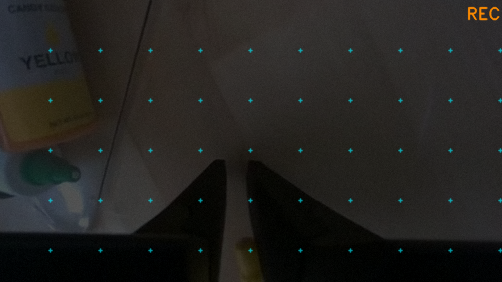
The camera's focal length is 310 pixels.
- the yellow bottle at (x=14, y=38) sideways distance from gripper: left by 6.4 centimetres
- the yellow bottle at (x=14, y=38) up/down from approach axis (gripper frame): up by 4.7 centimetres
